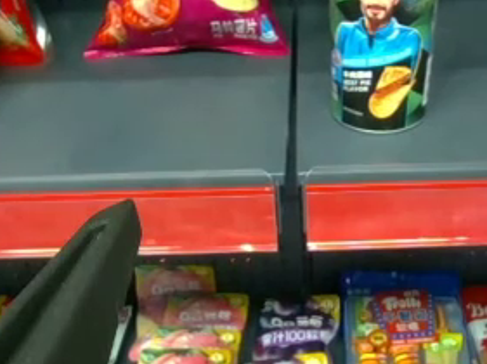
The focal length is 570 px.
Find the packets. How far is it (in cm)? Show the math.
Position in the image: (408, 352)
Edge pixels: (345, 354), (472, 354)
Span in pixels = 472 - 345 = 127 px
True span: about 15.6 cm
Distance from the camera = focal length * true span / span in pixels = 570 * 15.6 / 127 = 70.0 cm
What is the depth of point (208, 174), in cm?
33.8
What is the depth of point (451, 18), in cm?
53.1
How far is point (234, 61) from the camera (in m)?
0.47
